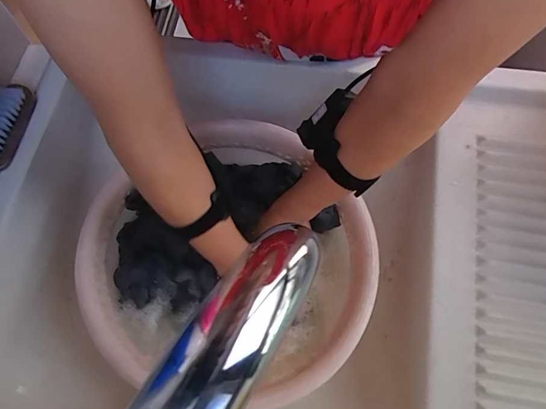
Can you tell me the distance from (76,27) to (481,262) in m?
0.454

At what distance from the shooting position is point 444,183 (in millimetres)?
476

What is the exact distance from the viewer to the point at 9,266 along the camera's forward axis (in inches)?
16.97

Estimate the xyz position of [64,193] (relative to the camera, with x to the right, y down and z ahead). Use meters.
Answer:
(-0.303, -0.016, 0.514)

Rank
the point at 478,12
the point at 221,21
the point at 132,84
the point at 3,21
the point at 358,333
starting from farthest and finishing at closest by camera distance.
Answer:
the point at 3,21, the point at 358,333, the point at 221,21, the point at 132,84, the point at 478,12

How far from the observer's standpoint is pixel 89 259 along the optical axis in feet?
1.508

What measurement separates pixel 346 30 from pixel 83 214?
0.476 m

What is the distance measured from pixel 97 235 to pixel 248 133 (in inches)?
9.71

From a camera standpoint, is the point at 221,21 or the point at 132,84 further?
the point at 221,21

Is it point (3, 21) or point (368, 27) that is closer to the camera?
point (368, 27)

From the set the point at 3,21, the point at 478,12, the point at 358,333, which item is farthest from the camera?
the point at 3,21

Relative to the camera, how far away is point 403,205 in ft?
1.828

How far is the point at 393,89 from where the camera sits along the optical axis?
0.320 m

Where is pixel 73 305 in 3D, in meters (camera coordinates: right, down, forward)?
(-0.303, 0.154, 0.540)

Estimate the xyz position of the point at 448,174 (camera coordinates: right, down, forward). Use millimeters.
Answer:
(212, -36, 479)

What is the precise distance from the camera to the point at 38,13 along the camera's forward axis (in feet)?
0.693

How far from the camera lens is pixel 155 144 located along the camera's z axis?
12.28 inches

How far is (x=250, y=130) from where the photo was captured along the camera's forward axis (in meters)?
0.518

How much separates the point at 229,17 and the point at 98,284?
361 mm

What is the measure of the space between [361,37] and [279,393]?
0.358 m

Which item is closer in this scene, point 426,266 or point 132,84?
point 132,84

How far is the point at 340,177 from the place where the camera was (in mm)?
399

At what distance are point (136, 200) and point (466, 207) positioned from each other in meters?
0.421
